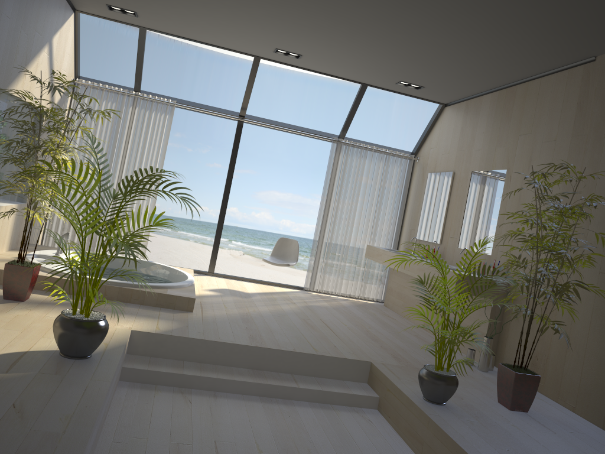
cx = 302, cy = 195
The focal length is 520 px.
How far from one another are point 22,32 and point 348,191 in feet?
13.9

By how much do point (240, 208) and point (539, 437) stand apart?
14.4m

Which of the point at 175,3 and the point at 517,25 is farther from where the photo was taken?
the point at 175,3

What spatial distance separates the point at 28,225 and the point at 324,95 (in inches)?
505

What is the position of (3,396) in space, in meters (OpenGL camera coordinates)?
(-1.33, -0.89, -2.32)

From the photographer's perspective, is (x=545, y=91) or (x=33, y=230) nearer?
(x=545, y=91)

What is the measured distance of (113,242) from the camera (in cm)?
273

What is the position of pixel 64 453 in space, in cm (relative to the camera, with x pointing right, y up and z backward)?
(-90, -97, -197)

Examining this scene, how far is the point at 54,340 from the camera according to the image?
3.19m

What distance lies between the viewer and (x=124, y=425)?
2.84 meters

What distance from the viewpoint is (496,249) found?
5093 millimetres

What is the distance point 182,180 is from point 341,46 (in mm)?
12170

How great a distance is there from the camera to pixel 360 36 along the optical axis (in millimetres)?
4885

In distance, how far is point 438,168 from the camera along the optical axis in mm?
6627

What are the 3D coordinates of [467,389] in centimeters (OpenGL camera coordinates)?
(122, -143, -385)

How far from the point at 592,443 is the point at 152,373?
9.26 feet

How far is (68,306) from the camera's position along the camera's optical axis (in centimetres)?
401

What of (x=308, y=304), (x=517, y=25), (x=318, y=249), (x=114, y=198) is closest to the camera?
(x=114, y=198)

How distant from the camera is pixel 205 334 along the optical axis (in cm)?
396

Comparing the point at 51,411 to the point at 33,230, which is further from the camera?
the point at 33,230

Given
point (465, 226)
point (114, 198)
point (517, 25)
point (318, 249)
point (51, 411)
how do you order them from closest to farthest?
1. point (51, 411)
2. point (114, 198)
3. point (517, 25)
4. point (465, 226)
5. point (318, 249)

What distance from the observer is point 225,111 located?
22.3ft

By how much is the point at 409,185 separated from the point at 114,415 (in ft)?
17.3
